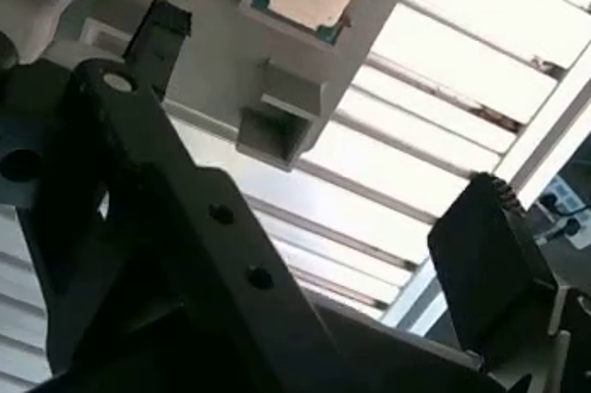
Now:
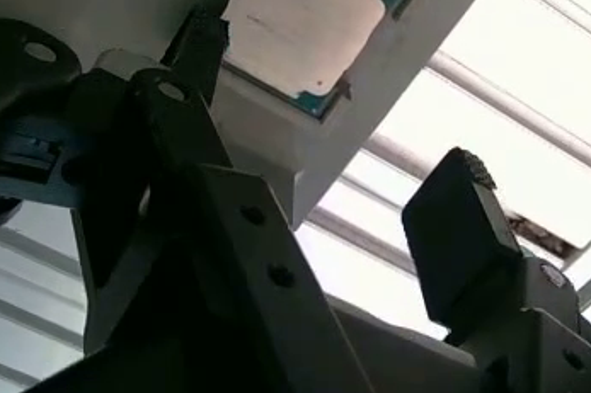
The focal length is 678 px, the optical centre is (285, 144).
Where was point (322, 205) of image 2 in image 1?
[341, 107]
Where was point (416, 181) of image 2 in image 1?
[403, 84]
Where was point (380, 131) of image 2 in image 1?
[374, 50]
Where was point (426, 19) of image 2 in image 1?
out of view
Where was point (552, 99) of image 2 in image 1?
[487, 18]
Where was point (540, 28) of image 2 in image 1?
out of view
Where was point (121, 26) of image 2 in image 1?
out of view
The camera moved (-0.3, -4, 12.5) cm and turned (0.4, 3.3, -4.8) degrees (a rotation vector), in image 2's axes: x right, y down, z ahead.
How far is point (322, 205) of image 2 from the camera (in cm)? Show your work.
In image 1: (341, 107)
Lens distortion: small
Without the rotation = (341, 107) rotated by (-0.4, -3.3, 4.8) degrees = (305, 115)
Parallax in y = 115 − 205 = -90 px
Pixels from centre = 115 − 144 = -29 px
Depth = (focal length × move down − pixels from centre × move ahead) / parallax = (678 × (-4) − (-29) × 12.5) / (-90) = (-2712 − (-362.5)) / (-90) = -2349.5 / (-90) = 26.1 cm
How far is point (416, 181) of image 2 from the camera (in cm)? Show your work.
In image 1: (403, 84)
Lens distortion: small
Without the rotation = (403, 84) rotated by (-0.4, -3.3, 4.8) degrees = (367, 98)
Parallax in y = 98 − 181 = -83 px
Pixels from centre = 98 − 144 = -46 px
Depth = (focal length × move down − pixels from centre × move ahead) / parallax = (678 × (-4) − (-46) × 12.5) / (-83) = (-2712 − (-575)) / (-83) = -2137 / (-83) = 25.7 cm
